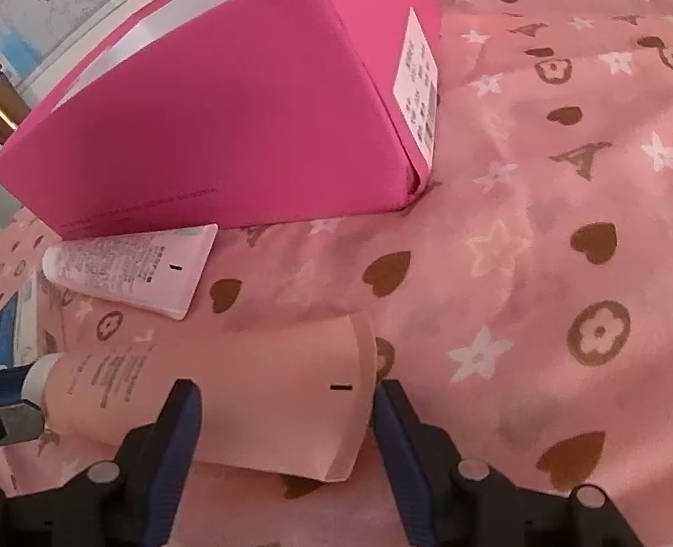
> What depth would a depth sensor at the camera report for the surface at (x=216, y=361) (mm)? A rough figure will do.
134 millimetres
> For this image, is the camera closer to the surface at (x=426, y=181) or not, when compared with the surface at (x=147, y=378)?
Nope
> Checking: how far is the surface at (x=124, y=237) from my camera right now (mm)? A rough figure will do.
221 millimetres
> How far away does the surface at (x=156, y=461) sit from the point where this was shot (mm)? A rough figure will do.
75 millimetres
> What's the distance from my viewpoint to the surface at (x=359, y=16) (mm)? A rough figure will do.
121 millimetres
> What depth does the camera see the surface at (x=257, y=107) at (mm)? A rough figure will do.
144 millimetres
